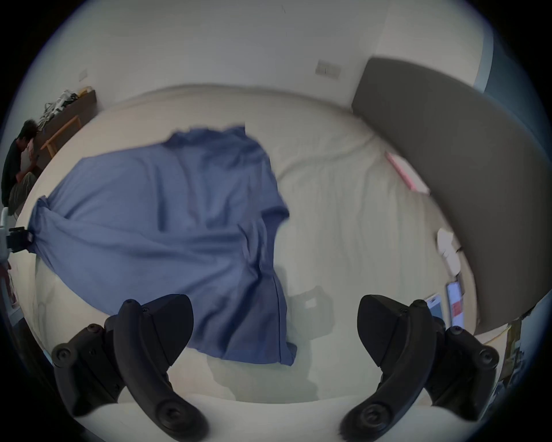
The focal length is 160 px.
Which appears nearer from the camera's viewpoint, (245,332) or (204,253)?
(245,332)

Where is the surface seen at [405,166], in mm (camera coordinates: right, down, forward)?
(535, -227, 509)

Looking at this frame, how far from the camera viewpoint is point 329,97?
3.084ft

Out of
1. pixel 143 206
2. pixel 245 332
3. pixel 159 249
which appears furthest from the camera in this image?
pixel 143 206

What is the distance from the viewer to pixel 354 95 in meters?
0.895

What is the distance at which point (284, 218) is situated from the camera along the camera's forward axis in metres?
0.256

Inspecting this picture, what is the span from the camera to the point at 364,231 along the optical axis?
26.9 centimetres

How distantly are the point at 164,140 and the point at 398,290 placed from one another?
623mm

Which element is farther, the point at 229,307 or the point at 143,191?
the point at 143,191

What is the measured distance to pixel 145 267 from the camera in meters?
0.168

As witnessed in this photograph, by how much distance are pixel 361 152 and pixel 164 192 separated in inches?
22.41

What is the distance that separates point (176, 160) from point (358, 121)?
0.928 m

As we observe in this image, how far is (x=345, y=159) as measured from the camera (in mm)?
409

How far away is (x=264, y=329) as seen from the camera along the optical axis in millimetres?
153

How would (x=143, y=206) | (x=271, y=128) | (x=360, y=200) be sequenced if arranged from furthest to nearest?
(x=271, y=128) > (x=360, y=200) > (x=143, y=206)

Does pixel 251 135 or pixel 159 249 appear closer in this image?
pixel 159 249

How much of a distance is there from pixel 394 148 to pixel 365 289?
764 millimetres

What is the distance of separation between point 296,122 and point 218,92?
0.544m

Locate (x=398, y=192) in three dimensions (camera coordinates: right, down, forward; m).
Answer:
(0.349, -0.081, 0.376)

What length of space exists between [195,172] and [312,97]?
1031 millimetres

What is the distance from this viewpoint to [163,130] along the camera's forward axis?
0.375 meters

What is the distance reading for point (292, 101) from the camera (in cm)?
71.3

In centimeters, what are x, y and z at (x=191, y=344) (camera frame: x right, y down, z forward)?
(-9.2, 13.5, 12.9)
